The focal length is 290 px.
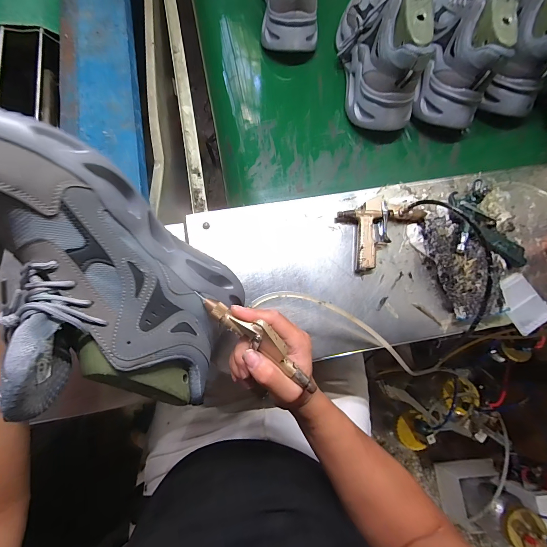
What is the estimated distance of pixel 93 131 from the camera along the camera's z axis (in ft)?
1.476

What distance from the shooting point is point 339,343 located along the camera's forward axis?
16.52 inches

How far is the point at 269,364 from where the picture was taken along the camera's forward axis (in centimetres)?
27.3

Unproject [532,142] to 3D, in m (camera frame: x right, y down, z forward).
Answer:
(0.455, -0.236, 0.558)

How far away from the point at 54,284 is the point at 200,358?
142mm

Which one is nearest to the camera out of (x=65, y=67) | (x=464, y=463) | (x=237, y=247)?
(x=237, y=247)

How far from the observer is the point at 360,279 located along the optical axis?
437mm

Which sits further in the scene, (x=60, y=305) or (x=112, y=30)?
(x=112, y=30)

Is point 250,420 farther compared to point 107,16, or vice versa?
point 107,16

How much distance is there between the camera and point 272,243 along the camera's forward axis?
435 millimetres

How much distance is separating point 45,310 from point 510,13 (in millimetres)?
680

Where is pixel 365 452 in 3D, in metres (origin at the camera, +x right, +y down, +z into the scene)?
(0.095, 0.190, 0.335)

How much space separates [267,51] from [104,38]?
0.314m

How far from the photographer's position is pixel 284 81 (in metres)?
0.542

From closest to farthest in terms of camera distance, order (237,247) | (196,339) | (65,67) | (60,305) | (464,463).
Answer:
1. (60,305)
2. (196,339)
3. (237,247)
4. (65,67)
5. (464,463)

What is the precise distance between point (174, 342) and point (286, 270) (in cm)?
21.3

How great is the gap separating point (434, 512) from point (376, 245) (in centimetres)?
30.8

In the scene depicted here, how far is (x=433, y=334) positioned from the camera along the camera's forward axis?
0.432 metres

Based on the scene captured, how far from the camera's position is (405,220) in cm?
46.6

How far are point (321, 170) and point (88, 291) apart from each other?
0.403m

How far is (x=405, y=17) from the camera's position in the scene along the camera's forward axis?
41.2 centimetres

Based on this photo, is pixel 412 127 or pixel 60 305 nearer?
pixel 60 305

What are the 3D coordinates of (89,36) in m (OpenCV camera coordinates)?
(-0.353, -0.454, 0.497)
